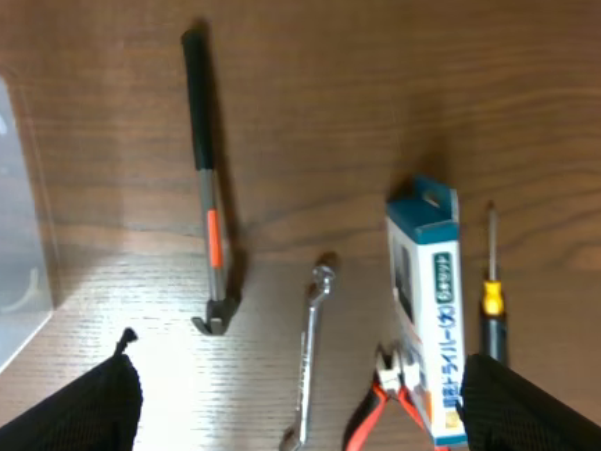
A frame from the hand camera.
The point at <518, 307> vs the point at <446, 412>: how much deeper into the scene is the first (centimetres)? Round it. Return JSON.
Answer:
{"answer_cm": 7}
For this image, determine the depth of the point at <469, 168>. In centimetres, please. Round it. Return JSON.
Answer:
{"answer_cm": 30}
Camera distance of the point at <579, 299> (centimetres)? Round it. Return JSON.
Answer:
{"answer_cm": 32}
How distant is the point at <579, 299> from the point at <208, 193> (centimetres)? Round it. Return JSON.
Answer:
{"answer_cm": 27}
